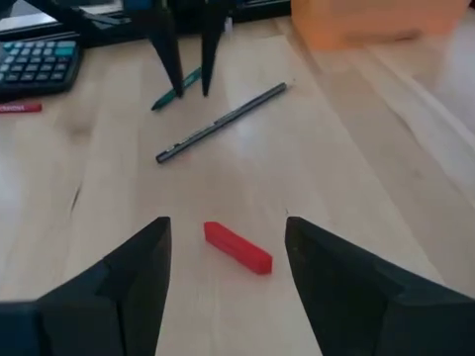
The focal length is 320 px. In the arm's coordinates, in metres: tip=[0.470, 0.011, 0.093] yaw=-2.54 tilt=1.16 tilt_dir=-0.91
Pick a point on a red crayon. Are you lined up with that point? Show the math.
Red crayon: at (237, 246)
Where the gripper would land if lowered straight down: (248, 336)
Gap right in the image ≈ -0.002 m
Gap up in the image ≈ 0.051 m
Image right, in the arm's axes = (cos(yaw), sin(yaw)) = (cos(-2.54), sin(-2.54)) = (-0.824, -0.566)
Image up, in the arm's axes = (-sin(yaw), cos(yaw)) = (0.566, -0.824)
Move = gap right · image right + gap up · image up = -0.002 · (-0.824, -0.566) + 0.051 · (0.566, -0.824) = (0.031, -0.041) m
Target = tip + move = (0.470, 0.011) + (0.031, -0.041) = (0.501, -0.030) m
Length of the move = √(0.031² + (-0.041)²) = 0.051 m
Lined up (within 0.02 m)? 0.051 ≥ 0.02, so no
